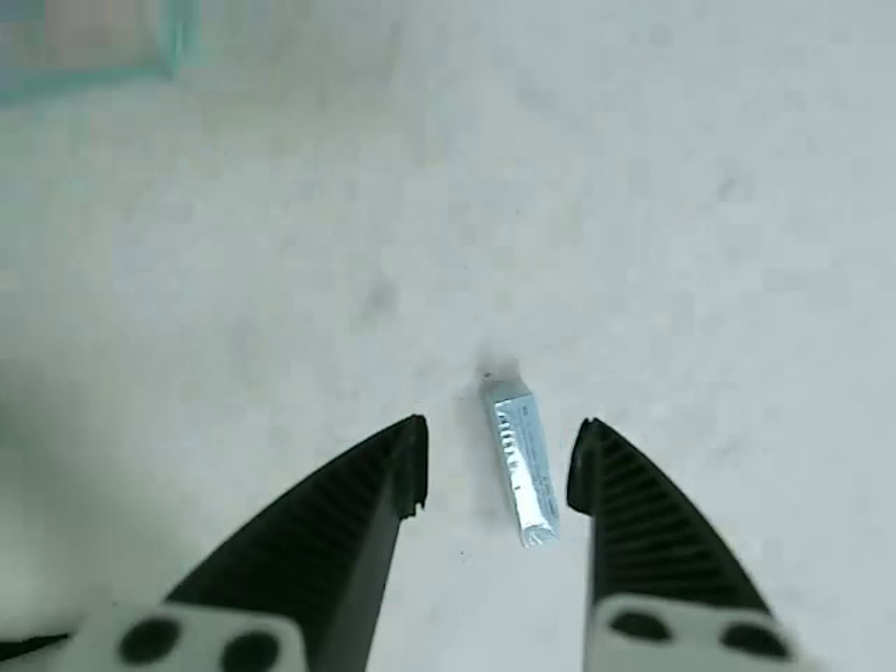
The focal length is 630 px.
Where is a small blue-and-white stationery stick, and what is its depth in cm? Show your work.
Position in the image: (522, 464)
Edge pixels: (504, 378), (547, 542)
Size in the image = √((547 - 504)² + (542 - 378)²) = 170 px
True size ≈ 7.0 cm
Distance = focal length · true size / size in the image = 630 · 7.0 / 170 = 25.9 cm
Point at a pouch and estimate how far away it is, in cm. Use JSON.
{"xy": [86, 49], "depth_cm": 20.6}
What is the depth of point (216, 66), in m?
0.212
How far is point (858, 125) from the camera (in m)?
0.246
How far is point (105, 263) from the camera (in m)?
0.218
